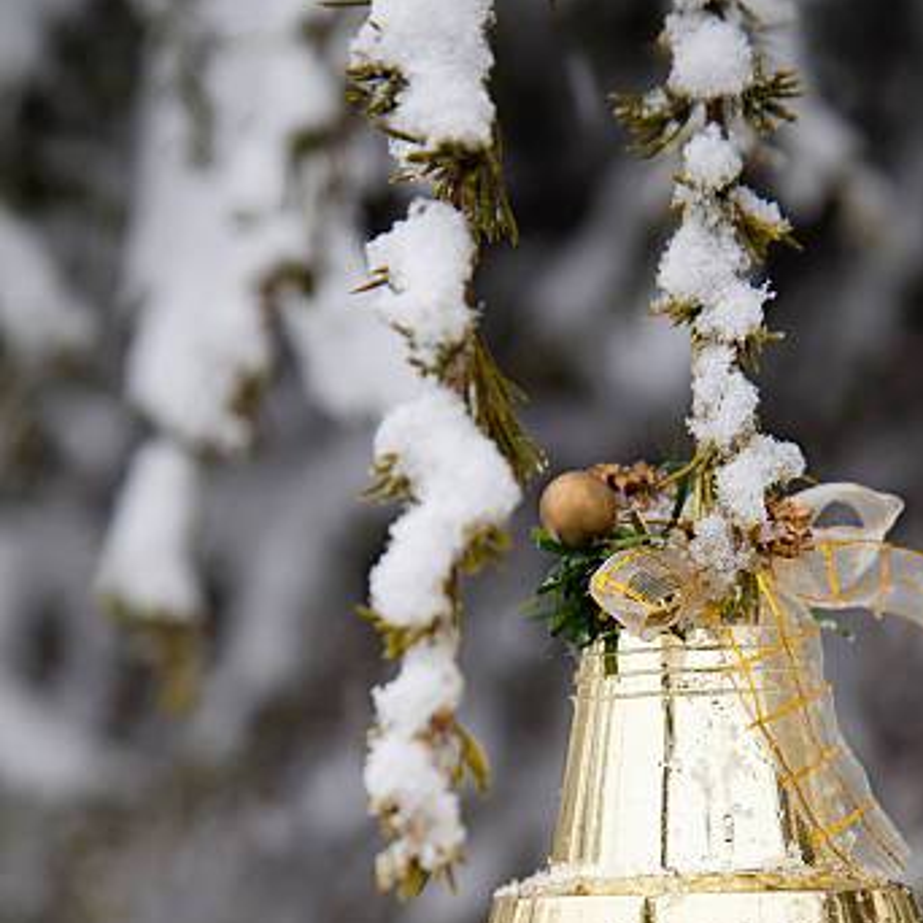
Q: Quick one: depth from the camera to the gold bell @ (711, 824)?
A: From where the picture was taken, the gold bell @ (711, 824) is about 54.8 cm away.
